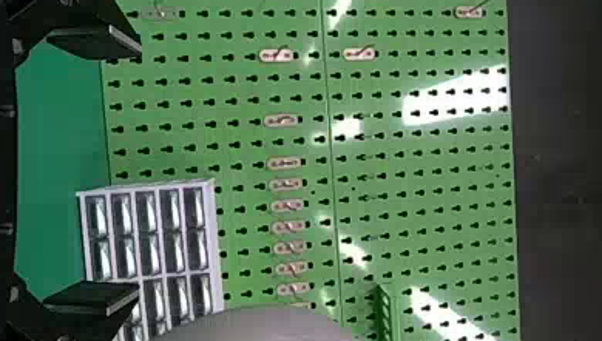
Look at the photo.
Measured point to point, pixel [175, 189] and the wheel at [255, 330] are 19 inches apart.
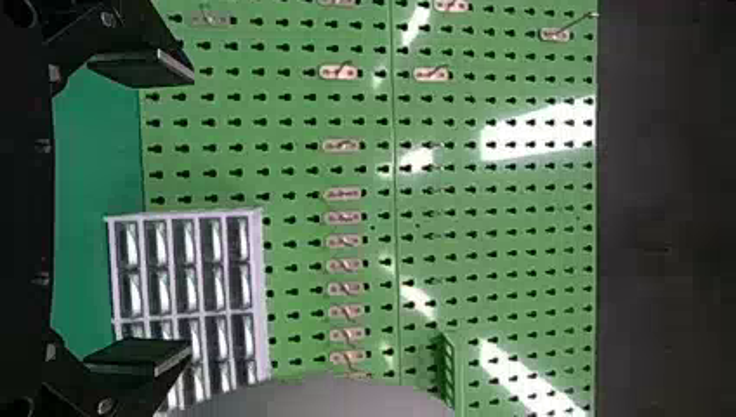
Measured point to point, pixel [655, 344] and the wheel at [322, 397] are 48 inches apart.
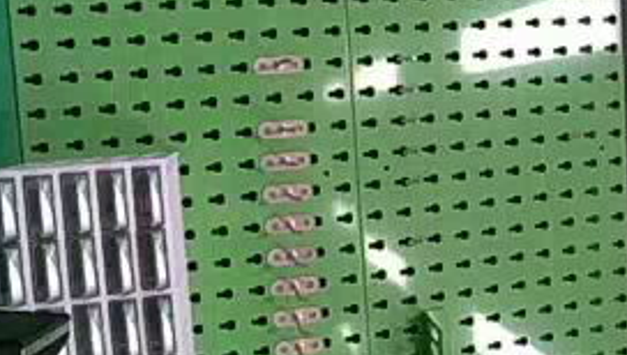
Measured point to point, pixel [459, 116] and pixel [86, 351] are 26 inches apart.
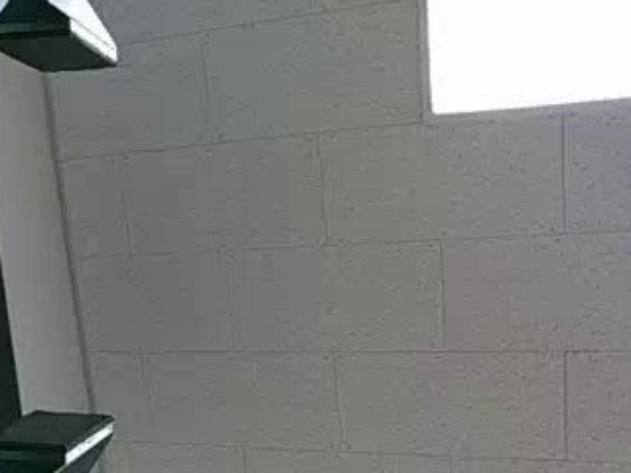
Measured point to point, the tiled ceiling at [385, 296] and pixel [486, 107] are 21 inches apart.
